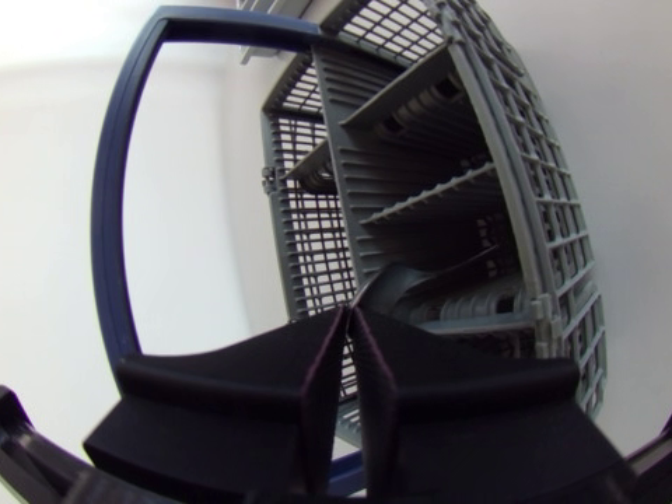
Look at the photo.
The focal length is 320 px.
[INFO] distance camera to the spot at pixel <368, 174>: 5.8 inches
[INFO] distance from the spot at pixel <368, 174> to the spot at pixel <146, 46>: 4.6 inches
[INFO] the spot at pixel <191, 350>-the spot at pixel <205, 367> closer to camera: the spot at pixel <205, 367>
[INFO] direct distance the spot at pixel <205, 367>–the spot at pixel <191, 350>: 24.2 inches
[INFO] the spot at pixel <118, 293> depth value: 3.0 inches
